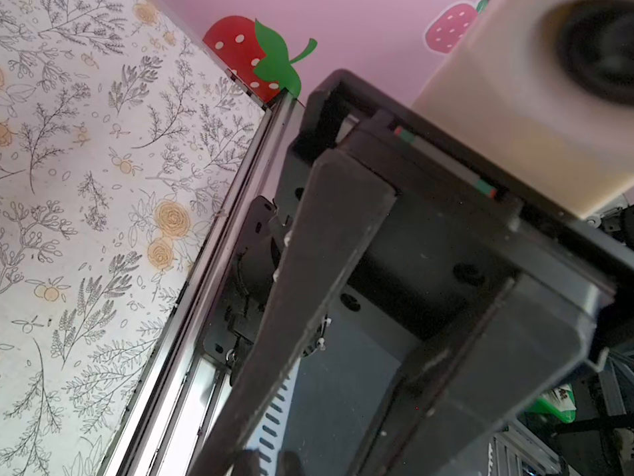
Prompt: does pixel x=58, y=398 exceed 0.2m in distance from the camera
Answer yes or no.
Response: Yes

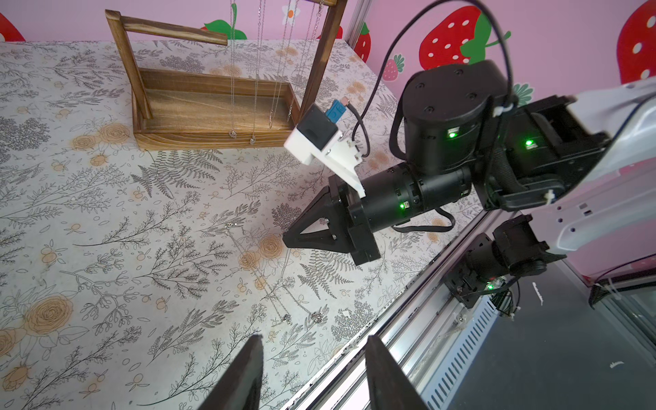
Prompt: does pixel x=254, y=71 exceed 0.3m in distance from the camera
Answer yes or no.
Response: Yes

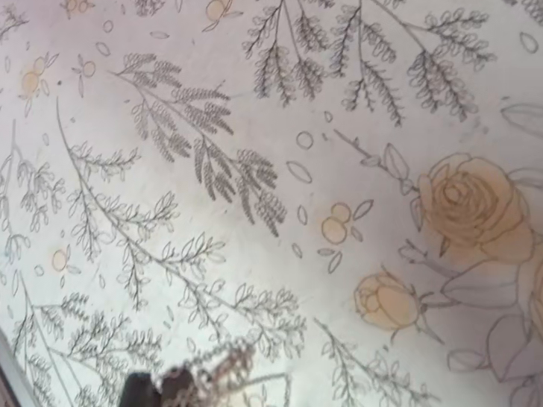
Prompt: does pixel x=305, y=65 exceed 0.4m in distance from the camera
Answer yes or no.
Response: No

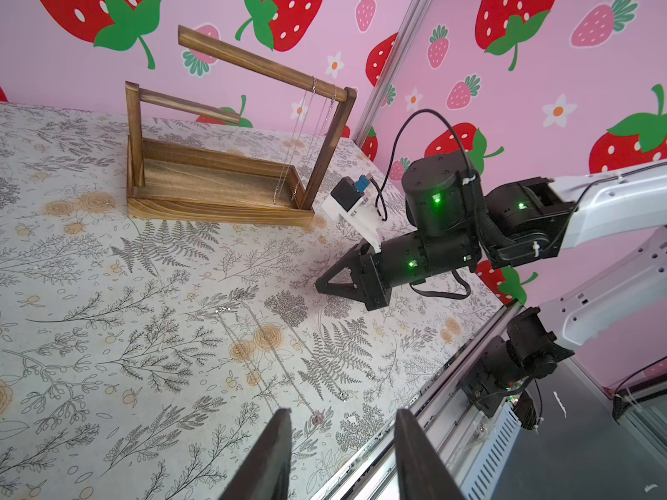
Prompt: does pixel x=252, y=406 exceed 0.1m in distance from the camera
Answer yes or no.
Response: Yes

